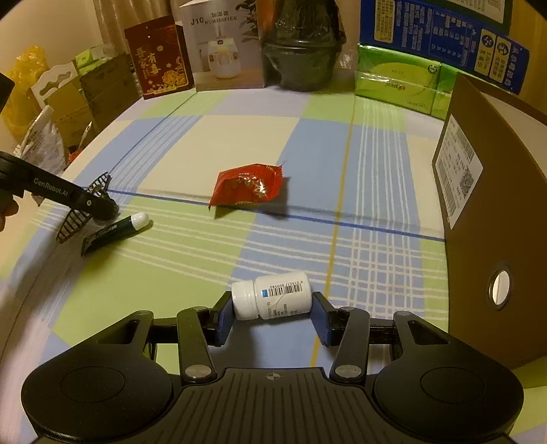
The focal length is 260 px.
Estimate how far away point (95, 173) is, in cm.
28.9
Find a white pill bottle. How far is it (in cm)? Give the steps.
Pixel: (270, 296)
Endpoints: (268, 275), (275, 317)
Size in pixels = sqrt((275 - 268)^2 + (317 - 275)^2) = 43 px
Actual size ≈ 2.3 cm
Distance from the camera = focal length * actual size / size in pixels = 260 * 2.3 / 43 = 13.9 cm
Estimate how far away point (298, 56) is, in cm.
31.1
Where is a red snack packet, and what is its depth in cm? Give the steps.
Pixel: (257, 182)
Endpoints: (214, 188), (281, 180)
Size in pixels = sqrt((281 - 214)^2 + (188 - 180)^2) = 67 px
Actual size ≈ 5.7 cm
Distance from the camera = focal length * actual size / size in pixels = 260 * 5.7 / 67 = 22.1 cm
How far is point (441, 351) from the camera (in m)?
0.058
